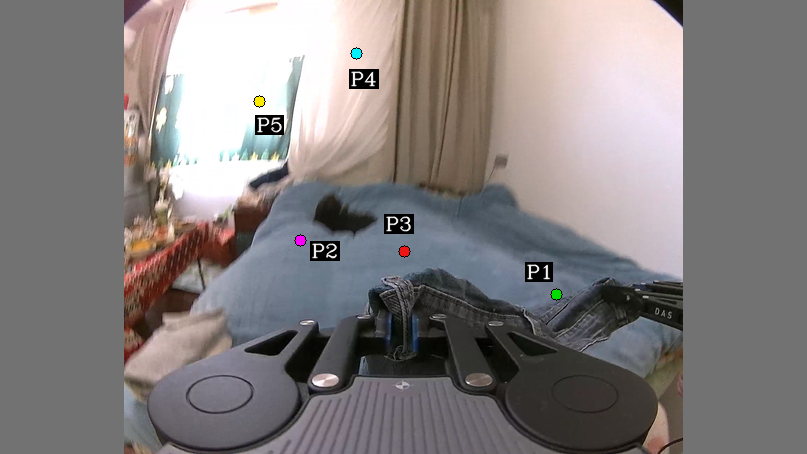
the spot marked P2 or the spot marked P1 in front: the spot marked P1
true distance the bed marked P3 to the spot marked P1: 53 centimetres
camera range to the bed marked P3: 92 centimetres
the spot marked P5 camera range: 168 centimetres
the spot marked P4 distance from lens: 168 centimetres
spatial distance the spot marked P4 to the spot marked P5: 90 centimetres
